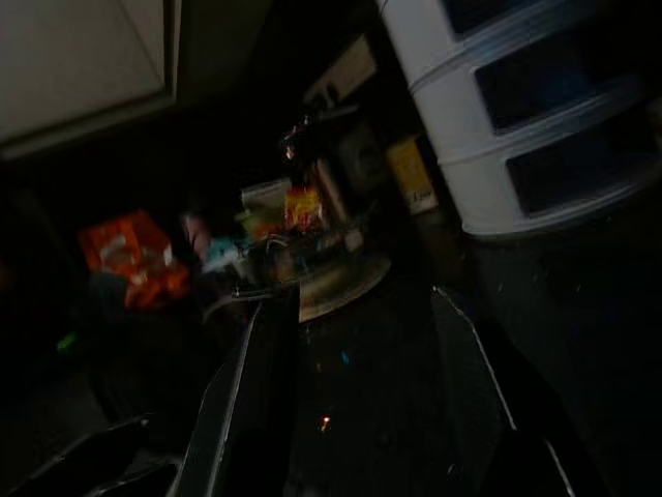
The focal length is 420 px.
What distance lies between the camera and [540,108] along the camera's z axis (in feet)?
1.520

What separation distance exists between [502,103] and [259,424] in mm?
484

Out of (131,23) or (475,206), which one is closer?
(475,206)

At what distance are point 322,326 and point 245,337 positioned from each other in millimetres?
414

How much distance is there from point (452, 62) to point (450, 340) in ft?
1.488

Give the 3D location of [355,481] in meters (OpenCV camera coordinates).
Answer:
(0.014, 0.129, 0.223)

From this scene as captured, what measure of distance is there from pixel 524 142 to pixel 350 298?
274mm

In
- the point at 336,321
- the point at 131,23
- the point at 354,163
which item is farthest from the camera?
the point at 131,23

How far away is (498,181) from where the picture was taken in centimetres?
49.1

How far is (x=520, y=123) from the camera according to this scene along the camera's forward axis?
46.5cm

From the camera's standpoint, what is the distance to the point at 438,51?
0.483 m

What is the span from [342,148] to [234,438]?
809mm

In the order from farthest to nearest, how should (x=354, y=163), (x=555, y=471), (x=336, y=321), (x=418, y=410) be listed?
1. (x=354, y=163)
2. (x=336, y=321)
3. (x=418, y=410)
4. (x=555, y=471)

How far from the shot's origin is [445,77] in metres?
0.489

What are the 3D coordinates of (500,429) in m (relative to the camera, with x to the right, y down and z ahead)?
(0.027, 0.030, 0.067)

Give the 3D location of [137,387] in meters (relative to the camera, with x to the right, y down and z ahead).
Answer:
(-0.412, 0.320, 0.905)

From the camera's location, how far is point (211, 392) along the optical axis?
0.239 ft

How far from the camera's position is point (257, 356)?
0.077 metres

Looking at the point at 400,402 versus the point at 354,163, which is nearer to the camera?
the point at 400,402

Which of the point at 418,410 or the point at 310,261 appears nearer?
the point at 418,410

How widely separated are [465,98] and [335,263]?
0.818 feet

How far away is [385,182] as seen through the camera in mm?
861

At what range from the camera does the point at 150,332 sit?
34.98 inches
